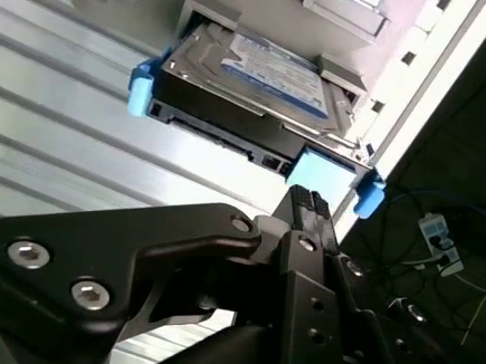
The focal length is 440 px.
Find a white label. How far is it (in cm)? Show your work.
Pixel: (268, 67)
Edge pixels: (231, 48), (324, 95)
Size in pixels = √((324 - 231)² + (95 - 48)²) = 104 px
Physical size ≈ 5.9 cm
Distance from the camera = focal length · physical size / size in pixels = 440 · 5.9 / 104 = 25.0 cm
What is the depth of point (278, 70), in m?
0.249
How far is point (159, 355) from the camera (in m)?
0.509
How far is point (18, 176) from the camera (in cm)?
38.1
